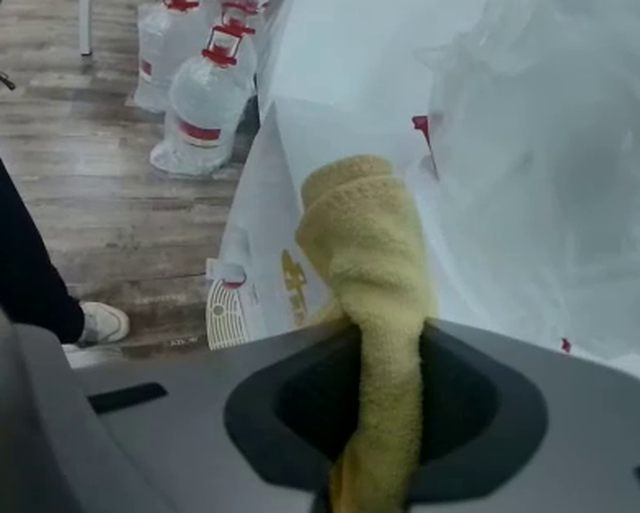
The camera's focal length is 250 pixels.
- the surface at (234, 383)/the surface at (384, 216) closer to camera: surface at (234, 383)
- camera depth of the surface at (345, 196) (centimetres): 9.7
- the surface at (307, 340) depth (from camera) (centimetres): 9.2
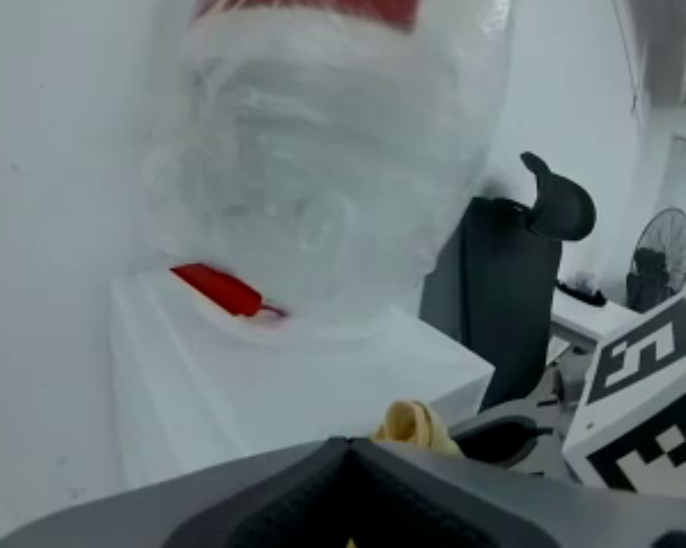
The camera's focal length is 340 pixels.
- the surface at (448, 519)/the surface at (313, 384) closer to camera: surface at (448, 519)
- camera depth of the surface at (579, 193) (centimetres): 71.9
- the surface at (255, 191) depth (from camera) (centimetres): 16.3
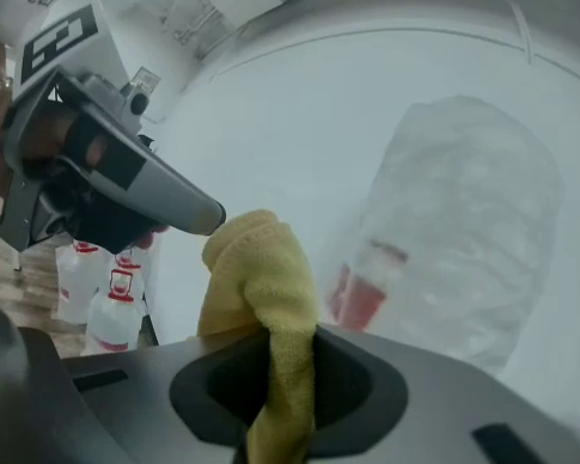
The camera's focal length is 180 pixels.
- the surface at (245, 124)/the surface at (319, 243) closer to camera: surface at (319, 243)
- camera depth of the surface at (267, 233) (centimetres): 9.9
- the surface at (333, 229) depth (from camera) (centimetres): 43.6
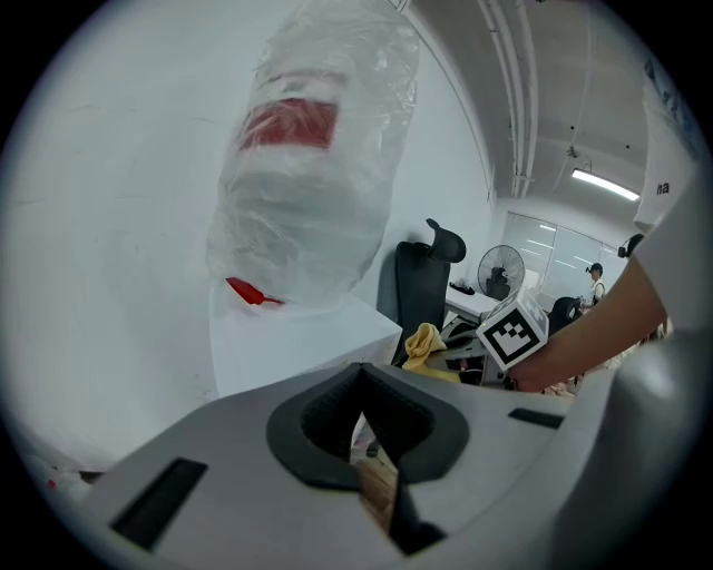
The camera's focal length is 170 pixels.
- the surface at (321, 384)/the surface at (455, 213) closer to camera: surface at (321, 384)
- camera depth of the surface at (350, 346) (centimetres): 20.1
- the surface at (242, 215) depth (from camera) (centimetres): 13.2
